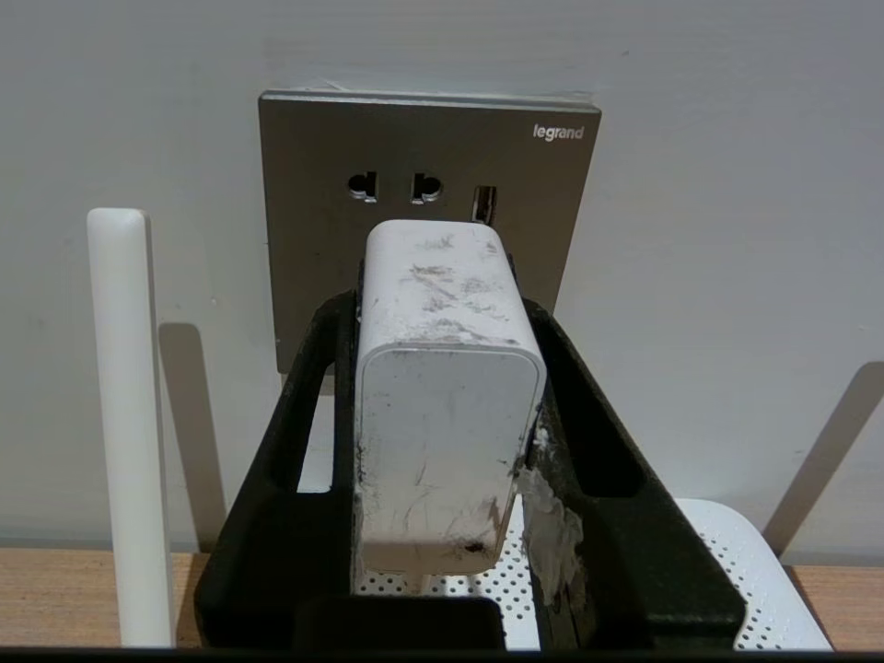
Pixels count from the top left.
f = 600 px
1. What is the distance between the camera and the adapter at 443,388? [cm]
About 9.5 centimetres.
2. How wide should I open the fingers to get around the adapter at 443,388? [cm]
I'd say 3.0 centimetres.
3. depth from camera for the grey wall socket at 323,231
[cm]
The camera is 16.4 centimetres from the grey wall socket at 323,231.
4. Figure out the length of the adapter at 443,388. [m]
Somewhere around 0.071 metres.
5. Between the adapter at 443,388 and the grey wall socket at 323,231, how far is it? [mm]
That's roughly 82 millimetres.
